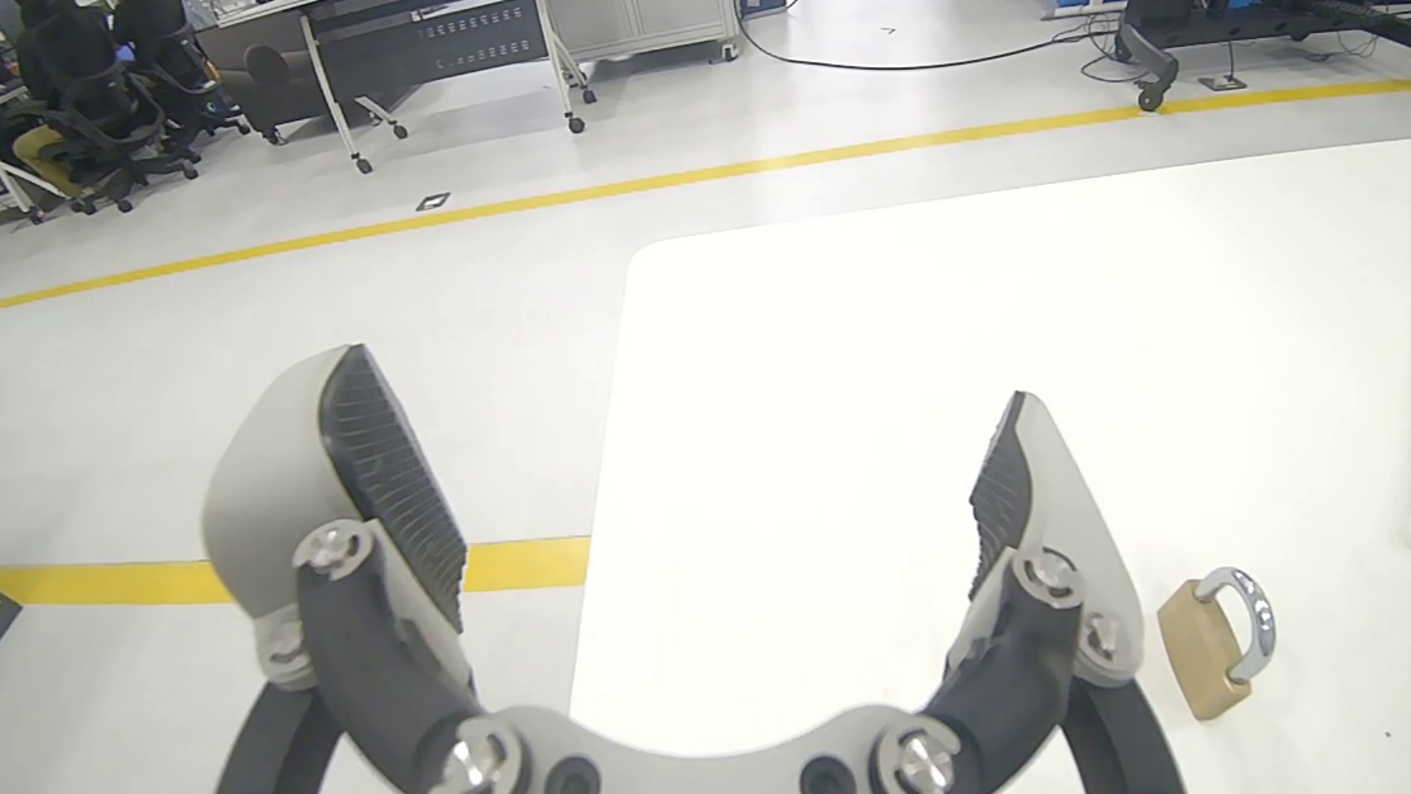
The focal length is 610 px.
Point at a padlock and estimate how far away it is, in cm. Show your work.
Location: (1215, 672)
Opposite edges: (1198, 581), (1246, 696)
Size in the image = √((1246 - 1198)² + (696 - 581)²) = 125 px
True size ≈ 4.3 cm
Distance = focal length × true size / size in the image = 610 × 4.3 / 125 = 21.0 cm
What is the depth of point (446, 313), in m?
1.83
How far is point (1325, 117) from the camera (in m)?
1.78
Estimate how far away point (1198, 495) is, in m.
0.29
